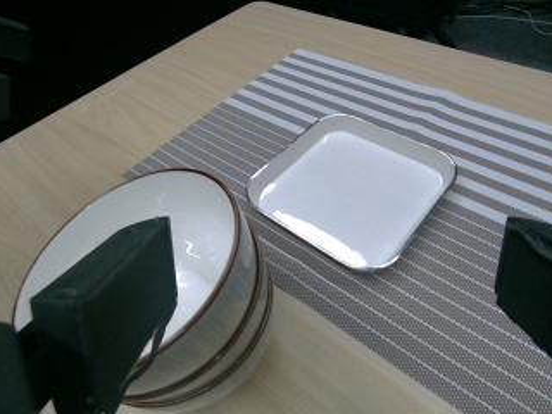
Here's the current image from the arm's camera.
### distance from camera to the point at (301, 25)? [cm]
57.9 centimeters

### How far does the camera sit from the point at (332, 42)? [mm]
532 millimeters

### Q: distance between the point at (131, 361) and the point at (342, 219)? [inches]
10.4 inches

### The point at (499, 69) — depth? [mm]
437 millimeters

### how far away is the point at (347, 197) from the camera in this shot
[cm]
33.9 centimeters

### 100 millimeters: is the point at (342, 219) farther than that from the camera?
Yep

